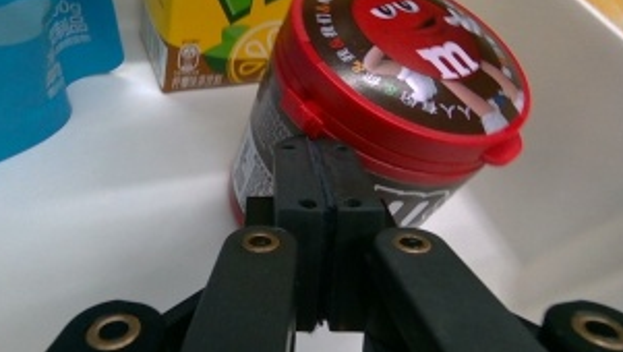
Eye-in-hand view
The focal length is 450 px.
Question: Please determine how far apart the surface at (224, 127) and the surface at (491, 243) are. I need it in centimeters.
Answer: 11.4

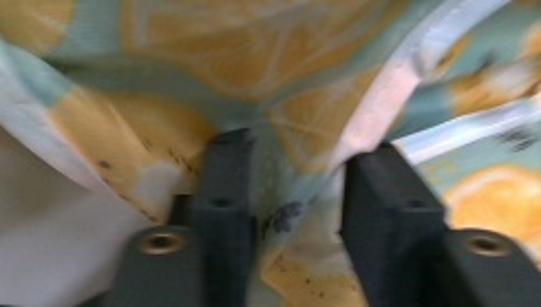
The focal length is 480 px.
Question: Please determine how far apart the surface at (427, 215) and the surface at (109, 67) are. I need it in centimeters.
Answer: 6.1

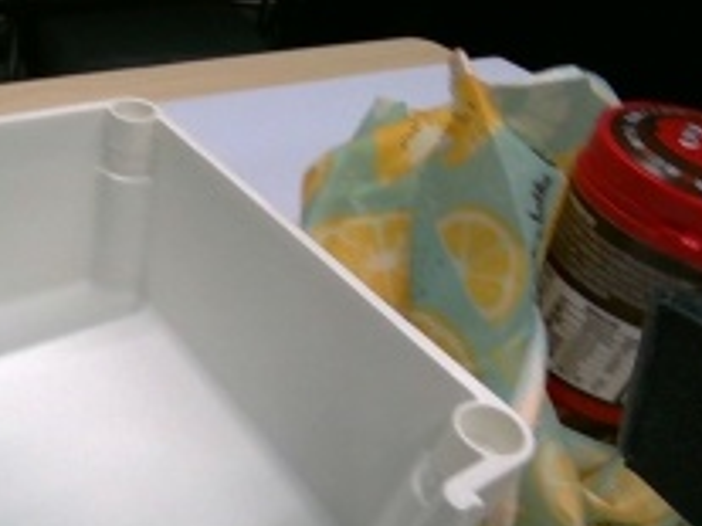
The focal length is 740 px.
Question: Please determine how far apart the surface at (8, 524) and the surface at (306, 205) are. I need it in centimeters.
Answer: 14.1

